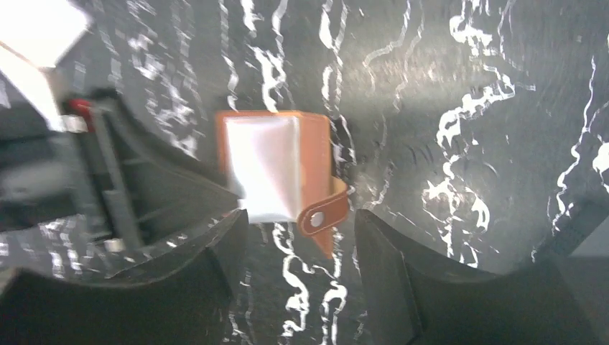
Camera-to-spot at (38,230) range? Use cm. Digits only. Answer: 41.6
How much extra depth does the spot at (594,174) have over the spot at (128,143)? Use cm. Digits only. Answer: 3.3
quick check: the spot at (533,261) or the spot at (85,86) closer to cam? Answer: spot at (533,261)
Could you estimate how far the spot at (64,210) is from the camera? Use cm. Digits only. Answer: 19.8
